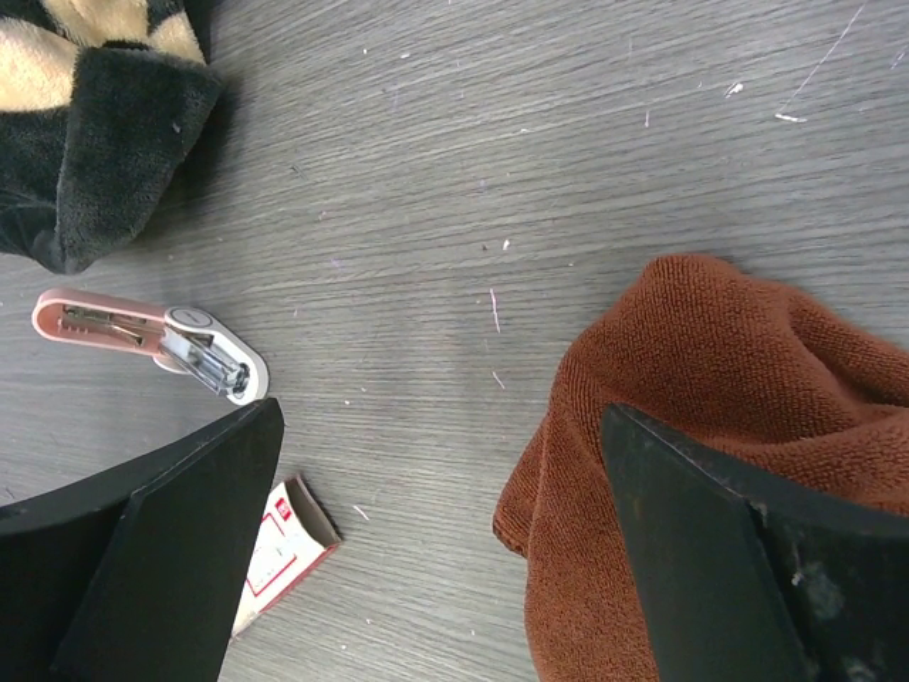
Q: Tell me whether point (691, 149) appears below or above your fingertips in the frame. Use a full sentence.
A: Point (691, 149) appears above the fingertips in the frame.
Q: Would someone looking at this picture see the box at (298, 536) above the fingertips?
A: No.
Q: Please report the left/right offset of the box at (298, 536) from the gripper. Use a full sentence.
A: Relative to the jaws, the side-to-side position of the box at (298, 536) is 6.6 centimeters to the left.
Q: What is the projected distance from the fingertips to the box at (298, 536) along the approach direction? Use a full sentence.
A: To be level with the box at (298, 536), the gripper must still advance 1.6 centimeters.
